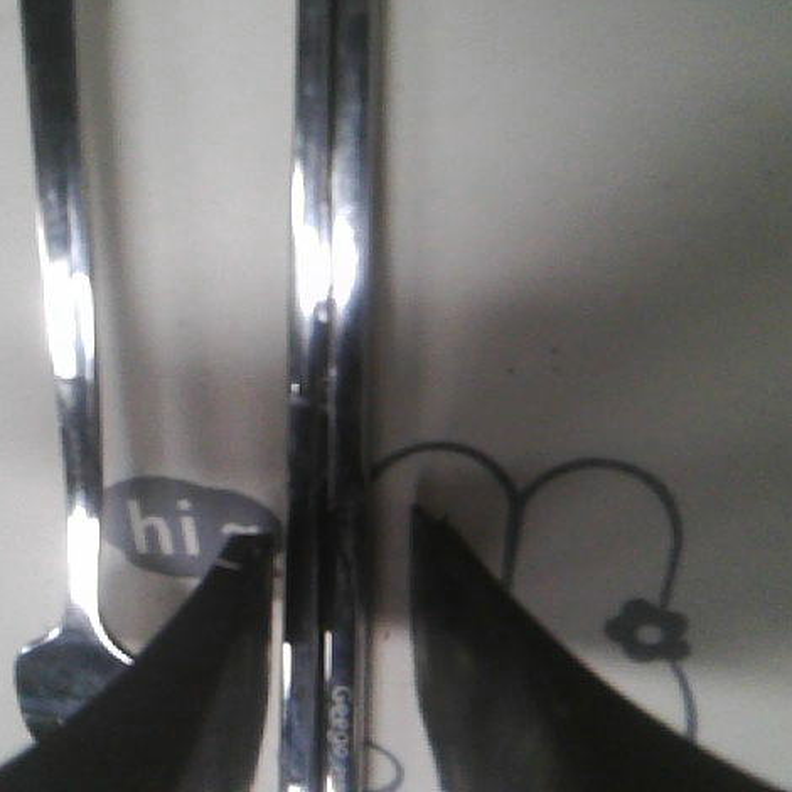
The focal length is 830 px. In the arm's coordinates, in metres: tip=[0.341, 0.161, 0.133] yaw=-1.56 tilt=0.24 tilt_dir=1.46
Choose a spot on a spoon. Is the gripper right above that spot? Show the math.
Spoon: pixel (64, 666)
Going straight down, the gripper lands at: (368, 555)
Offset right in the image: about -0.047 m
Offset up in the image: about -0.018 m
Image right, in the arm's axes = (cos(yaw), sin(yaw)) = (cos(-1.56), sin(-1.56)) = (0.011, -1.000)
Image up, in the arm's axes = (-sin(yaw), cos(yaw)) = (1.000, 0.011)
Move = offset right * image right + offset up * image up = -0.047 * (0.011, -1.000) + (-0.018) * (1.000, 0.011) = (-0.019, 0.047) m
Goal = tip + move = (0.341, 0.161) + (-0.019, 0.047) = (0.322, 0.208) m
Distance to move = sqrt((-0.019)^2 + 0.047^2) = 0.051 m
Lined up (within 0.02 m)? 0.051 >= 0.02, so no
